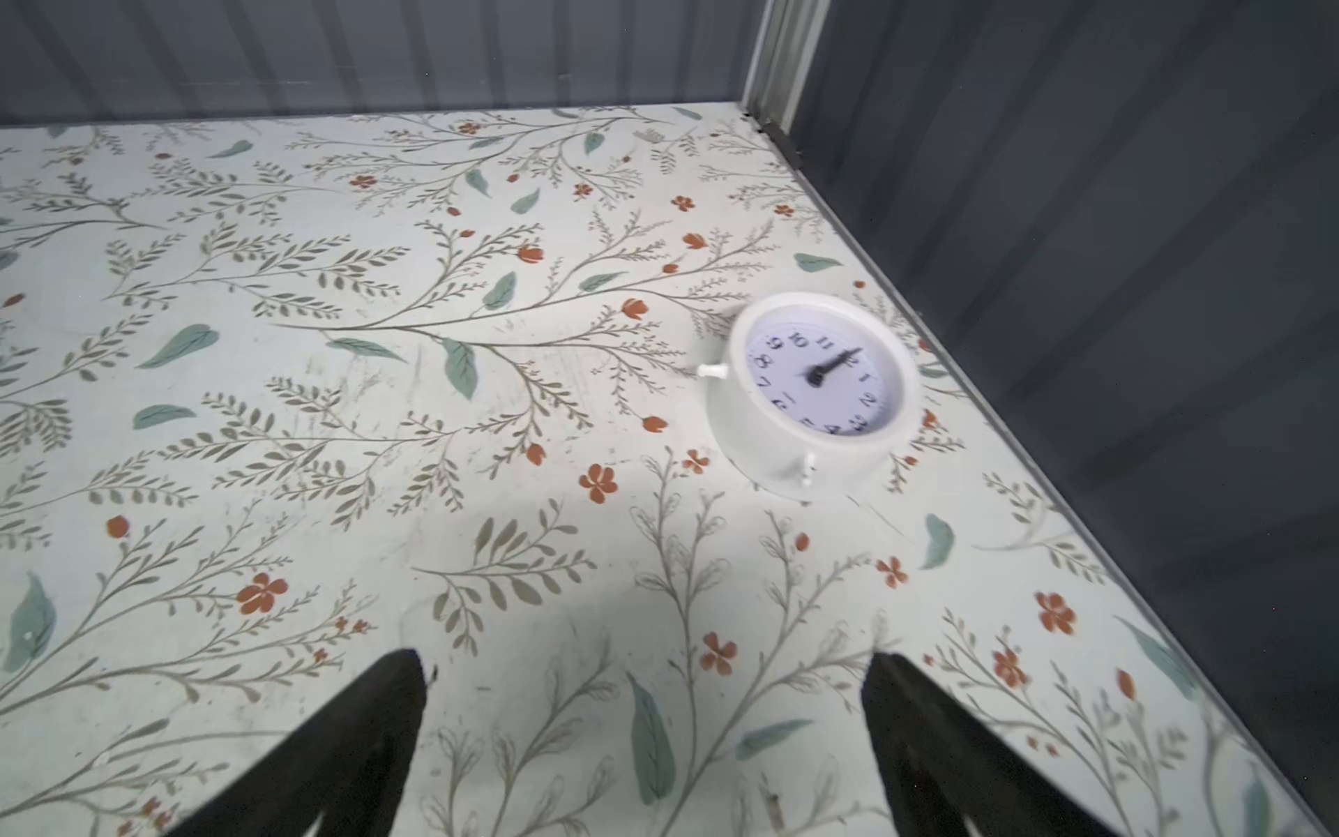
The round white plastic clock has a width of 8.4 cm.
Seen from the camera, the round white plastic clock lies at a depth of 20.6 cm.
